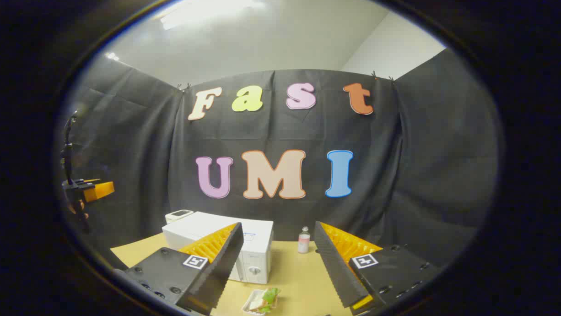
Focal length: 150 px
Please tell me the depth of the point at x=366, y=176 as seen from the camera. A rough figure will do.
77 centimetres

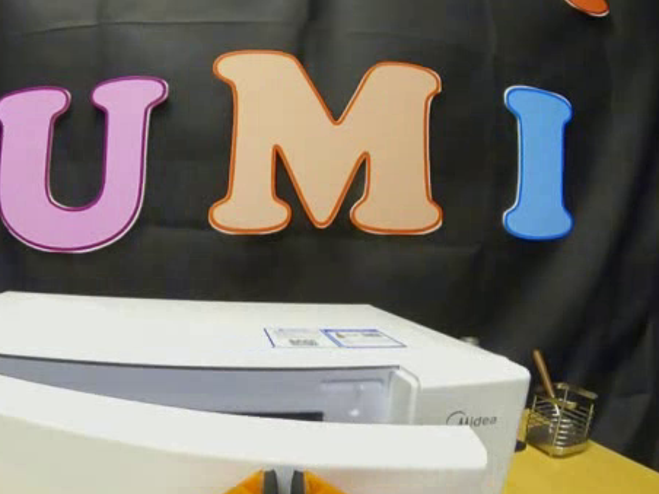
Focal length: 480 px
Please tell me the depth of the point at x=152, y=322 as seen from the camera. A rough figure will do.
31 centimetres

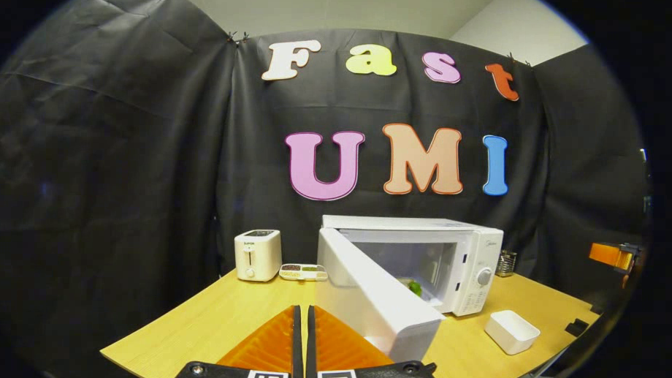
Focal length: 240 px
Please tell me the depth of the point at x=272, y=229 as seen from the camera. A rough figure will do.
90 centimetres

